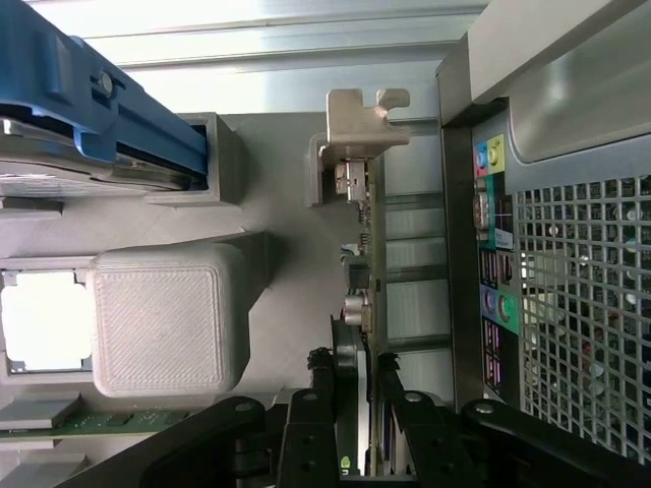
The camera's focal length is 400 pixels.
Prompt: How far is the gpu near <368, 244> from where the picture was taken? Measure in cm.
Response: Roughly 15.3 cm.

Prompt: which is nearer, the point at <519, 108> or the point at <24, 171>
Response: I'd say the point at <24, 171>.

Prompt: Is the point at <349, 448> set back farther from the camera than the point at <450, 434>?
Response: yes

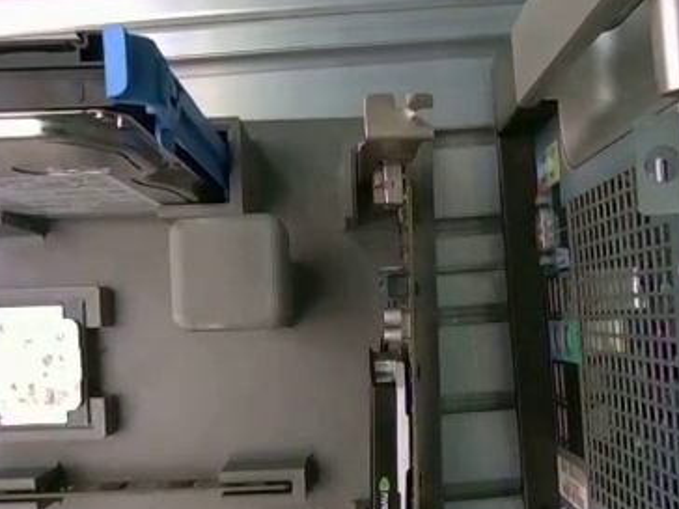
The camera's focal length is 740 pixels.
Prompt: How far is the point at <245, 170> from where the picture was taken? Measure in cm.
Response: Roughly 29.8 cm.

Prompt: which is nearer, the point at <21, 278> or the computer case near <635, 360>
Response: I'd say the computer case near <635, 360>.

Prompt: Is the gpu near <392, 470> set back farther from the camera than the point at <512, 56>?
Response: no

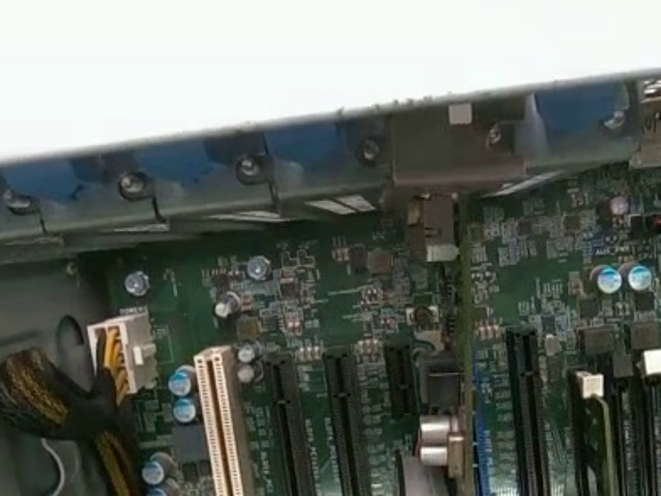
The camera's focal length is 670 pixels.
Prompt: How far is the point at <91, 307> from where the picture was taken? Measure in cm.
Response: Roughly 23.1 cm.

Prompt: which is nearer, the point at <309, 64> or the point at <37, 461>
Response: I'd say the point at <309, 64>.

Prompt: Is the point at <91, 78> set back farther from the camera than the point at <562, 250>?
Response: no

